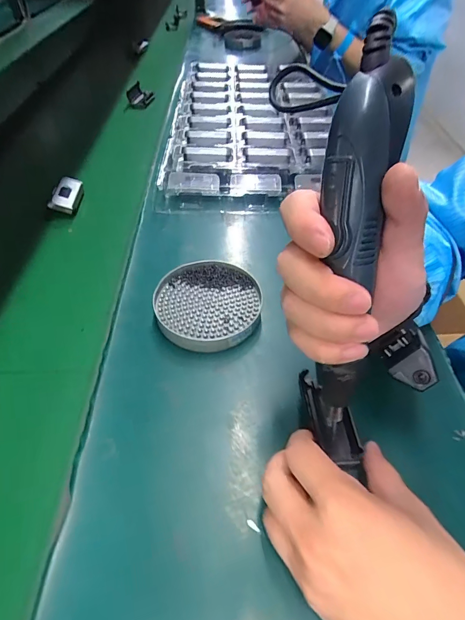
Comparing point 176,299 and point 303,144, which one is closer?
point 176,299

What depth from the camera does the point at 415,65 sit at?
2.689ft

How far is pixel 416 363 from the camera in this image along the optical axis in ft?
0.864

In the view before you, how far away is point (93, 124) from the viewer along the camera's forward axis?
135.3cm

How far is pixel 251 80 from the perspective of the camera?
73.3 cm

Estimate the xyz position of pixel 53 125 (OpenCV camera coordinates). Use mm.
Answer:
(-571, -589, 1144)

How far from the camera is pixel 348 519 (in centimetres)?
19.2

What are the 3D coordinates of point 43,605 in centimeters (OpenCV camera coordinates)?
(-11.9, 18.6, 22.6)

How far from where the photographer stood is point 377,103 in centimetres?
18.1

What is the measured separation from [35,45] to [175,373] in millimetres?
1210

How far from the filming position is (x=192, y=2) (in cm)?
153.8

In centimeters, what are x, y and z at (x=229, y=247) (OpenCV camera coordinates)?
(-0.4, -8.9, 51.0)

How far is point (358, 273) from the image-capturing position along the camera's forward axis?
0.202 m

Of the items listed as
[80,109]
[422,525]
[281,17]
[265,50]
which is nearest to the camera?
[422,525]

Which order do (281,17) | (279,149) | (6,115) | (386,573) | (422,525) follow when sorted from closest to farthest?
(386,573) < (422,525) < (279,149) < (281,17) < (6,115)

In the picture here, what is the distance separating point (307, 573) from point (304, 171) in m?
0.485

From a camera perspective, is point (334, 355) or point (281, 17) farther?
point (281, 17)

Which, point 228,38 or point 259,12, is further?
point 228,38

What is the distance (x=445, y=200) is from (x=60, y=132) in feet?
4.142

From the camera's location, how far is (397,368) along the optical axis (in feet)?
0.886

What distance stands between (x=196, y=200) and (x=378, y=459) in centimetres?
40.3

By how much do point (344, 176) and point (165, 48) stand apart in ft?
3.837

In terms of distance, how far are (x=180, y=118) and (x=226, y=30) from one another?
664 millimetres
